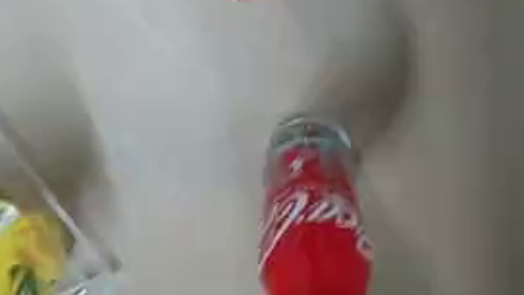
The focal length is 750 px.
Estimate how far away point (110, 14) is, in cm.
41.8
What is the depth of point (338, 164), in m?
0.399
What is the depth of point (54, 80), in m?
0.435
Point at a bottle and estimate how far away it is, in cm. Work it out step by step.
Position in the image: (316, 251)
Endpoints: (261, 268), (368, 268)
Size in pixels = 368 - 261 = 107 px
True size: about 4.8 cm
Distance = focal length * true size / size in pixels = 750 * 4.8 / 107 = 33.6 cm
